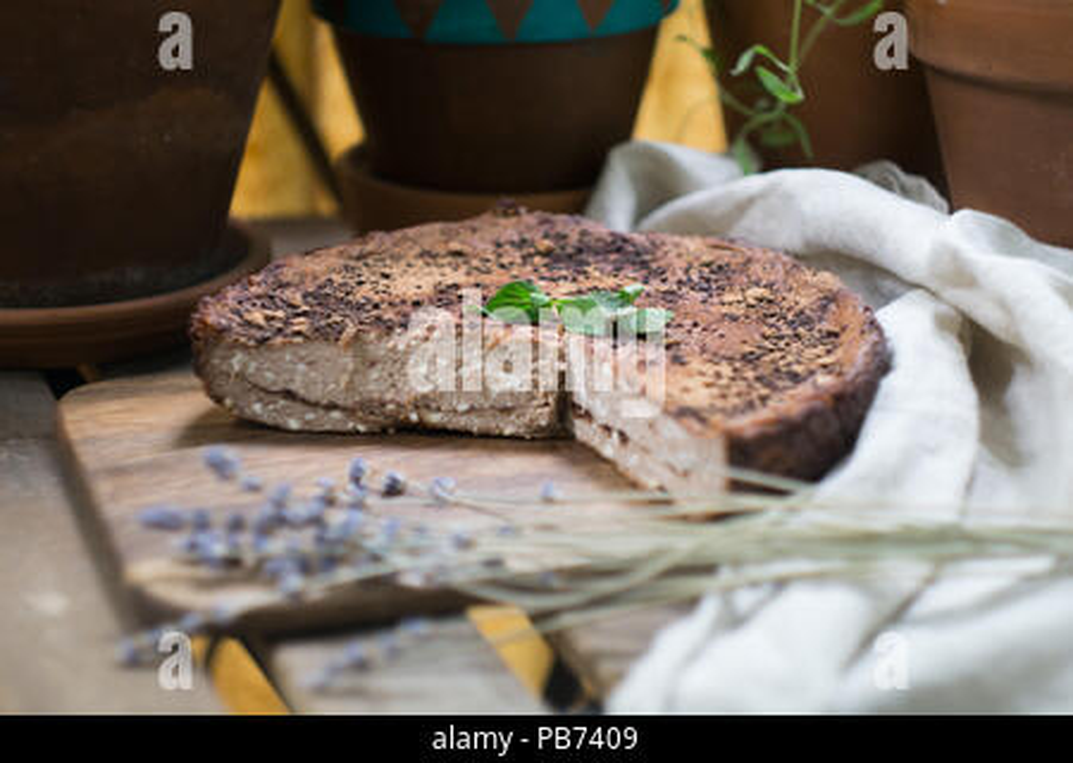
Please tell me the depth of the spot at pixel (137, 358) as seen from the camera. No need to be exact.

65 cm

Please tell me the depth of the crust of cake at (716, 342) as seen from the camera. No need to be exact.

57 cm

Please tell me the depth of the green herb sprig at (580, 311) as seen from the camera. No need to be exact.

57 cm

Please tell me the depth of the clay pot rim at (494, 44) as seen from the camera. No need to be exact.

68 cm

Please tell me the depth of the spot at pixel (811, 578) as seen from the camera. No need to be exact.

49 cm

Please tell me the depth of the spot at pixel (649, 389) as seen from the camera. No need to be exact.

54 cm

